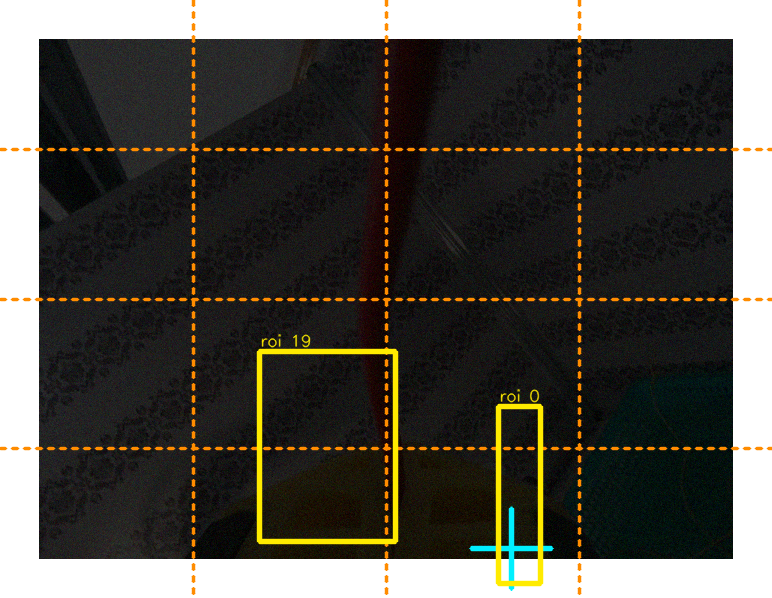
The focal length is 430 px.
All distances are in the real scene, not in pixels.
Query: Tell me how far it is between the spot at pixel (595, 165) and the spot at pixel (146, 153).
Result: 122.5 centimeters.
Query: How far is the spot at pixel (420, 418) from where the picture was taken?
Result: 82.4 centimeters.
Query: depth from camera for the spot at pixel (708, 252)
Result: 57.1 centimeters.
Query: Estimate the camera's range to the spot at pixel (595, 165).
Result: 60.0 centimeters.
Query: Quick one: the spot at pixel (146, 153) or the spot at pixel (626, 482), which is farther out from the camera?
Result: The spot at pixel (146, 153).
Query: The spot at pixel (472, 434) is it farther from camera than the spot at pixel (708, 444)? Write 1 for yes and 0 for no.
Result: 1
